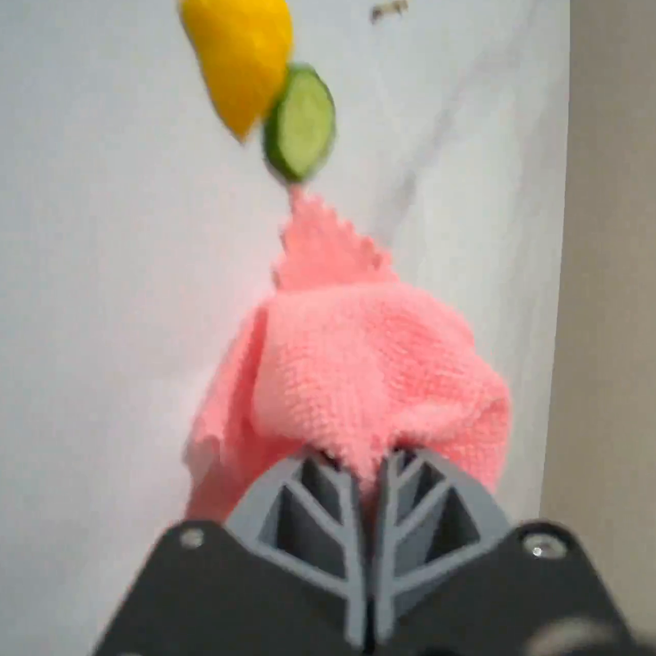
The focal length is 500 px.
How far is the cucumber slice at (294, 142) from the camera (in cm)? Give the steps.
Actual size ≈ 3.0 cm
Edges: (280, 176), (322, 80)
Apparent size = √((322 − 280)² + (176 − 80)²) = 105 px
Depth = focal length × actual size ÷ apparent size = 500 × 3.0 ÷ 105 = 14.3 cm
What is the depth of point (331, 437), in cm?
10.1
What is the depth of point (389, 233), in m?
0.201
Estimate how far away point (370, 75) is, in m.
0.175
